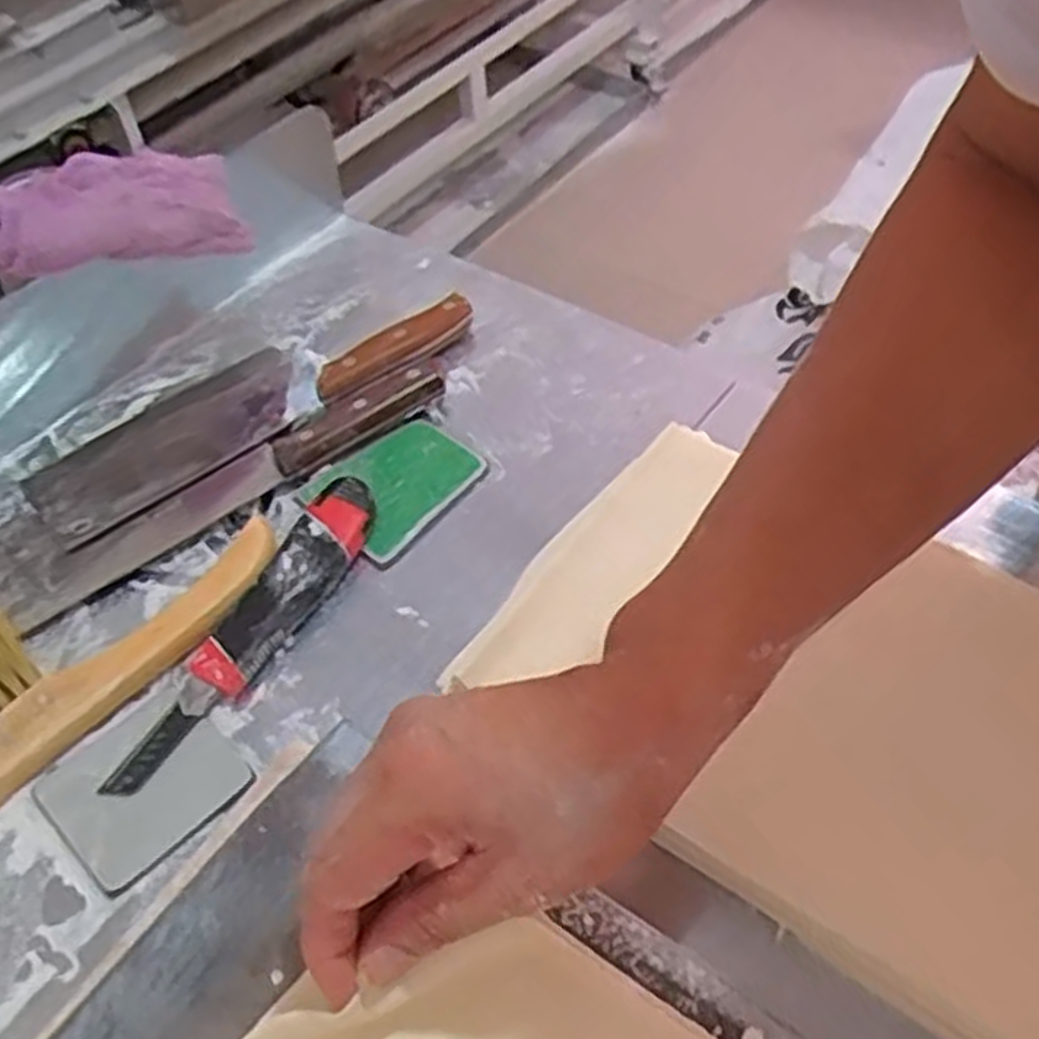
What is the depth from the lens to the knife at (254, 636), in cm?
51.1
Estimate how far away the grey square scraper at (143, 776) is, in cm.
47.3
